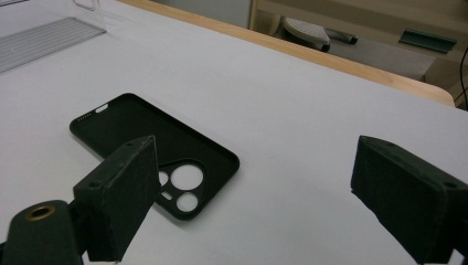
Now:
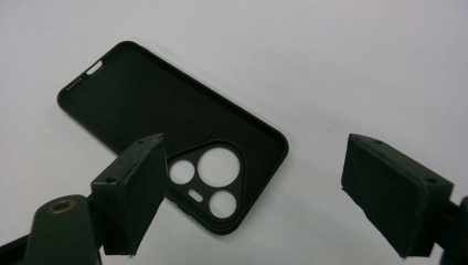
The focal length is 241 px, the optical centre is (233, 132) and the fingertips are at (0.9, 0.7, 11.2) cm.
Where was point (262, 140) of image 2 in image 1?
[220, 160]
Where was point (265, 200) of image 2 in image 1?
[220, 201]
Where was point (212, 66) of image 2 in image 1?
[189, 113]
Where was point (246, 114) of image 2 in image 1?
[211, 141]
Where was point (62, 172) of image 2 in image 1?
[61, 178]
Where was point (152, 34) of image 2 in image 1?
[148, 91]
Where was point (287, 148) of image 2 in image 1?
[238, 165]
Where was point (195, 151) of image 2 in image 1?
[170, 166]
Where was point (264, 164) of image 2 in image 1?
[221, 175]
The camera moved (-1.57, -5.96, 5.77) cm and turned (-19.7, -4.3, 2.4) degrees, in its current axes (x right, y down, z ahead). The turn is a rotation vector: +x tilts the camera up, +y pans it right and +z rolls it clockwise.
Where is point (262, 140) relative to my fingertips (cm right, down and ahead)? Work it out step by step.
In image 1: (220, 160)
Lens distortion: small
With the camera's turn undone = (220, 160) rotated by (19.7, 4.3, -2.4) degrees = (238, 76)
Parallax in y = 76 - 140 = -64 px
Pixels from centre = 76 - 132 = -56 px
Depth = (focal length × move down - pixels from centre × move ahead) / parallax = (241 × (-5.96) - (-56) × 5.77) / (-64) = (-1436.36 - (-323.12)) / (-64) = -1113.24 / (-64) = 17.4 cm
Right of the camera = (x - centre x) × depth / focal length = (262 - 233) × 17.4 / 241 = 2.1 cm
Down from the camera = (y - centre y) × depth / focal length = (140 - 132) × 17.4 / 241 = 0.6 cm
From the fingertips = (right, down, depth) - fingertips = (2.1, 0.6, 17.4) - (0.9, 0.7, 11.2) = (1.2, -0.1, 6.2) cm
Between the fingers? no
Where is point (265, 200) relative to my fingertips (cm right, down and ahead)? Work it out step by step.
In image 1: (220, 201)
Lens distortion: small
With the camera's turn undone = (220, 201) rotated by (19.7, 4.3, -2.4) degrees = (239, 116)
Parallax in y = 116 - 200 = -84 px
Pixels from centre = 116 - 132 = -16 px
Depth = (focal length × move down - pixels from centre × move ahead) / parallax = (241 × (-5.96) - (-16) × 5.77) / (-84) = (-1436.36 - (-92.32)) / (-84) = -1344.04 / (-84) = 16.0 cm
Right of the camera = (x - centre x) × depth / focal length = (265 - 233) × 16.0 / 241 = 2.1 cm
Down from the camera = (y - centre y) × depth / focal length = (200 - 132) × 16.0 / 241 = 4.5 cm
From the fingertips = (right, down, depth) - fingertips = (2.1, 4.5, 16.0) - (0.9, 0.7, 11.2) = (1.2, 3.8, 4.8) cm
Between the fingers? no
